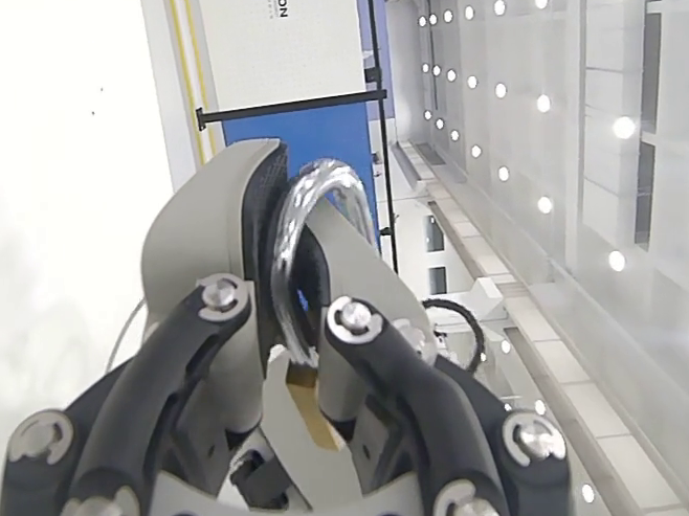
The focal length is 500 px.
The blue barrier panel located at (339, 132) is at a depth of three hundred five centimetres.
